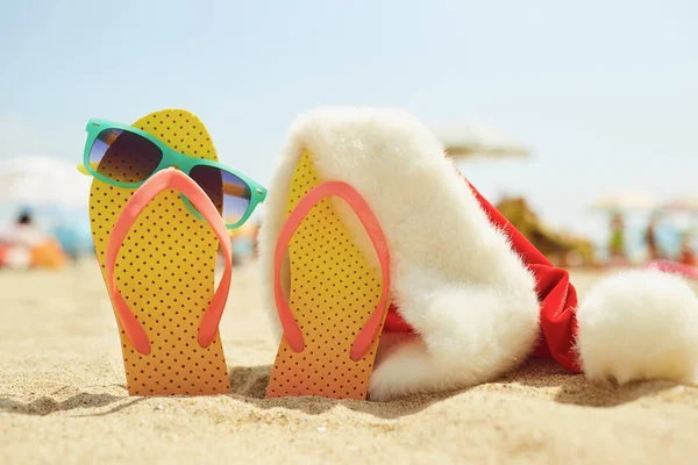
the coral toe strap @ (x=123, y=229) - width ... 9 centimeters
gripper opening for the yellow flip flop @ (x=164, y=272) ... 9 centimeters
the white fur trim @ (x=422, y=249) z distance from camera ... 68 centimeters
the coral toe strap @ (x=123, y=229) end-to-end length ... 14 centimeters
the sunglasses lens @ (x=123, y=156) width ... 6 centimeters
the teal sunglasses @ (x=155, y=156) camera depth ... 70 centimeters
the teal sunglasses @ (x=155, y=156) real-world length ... 15 centimeters
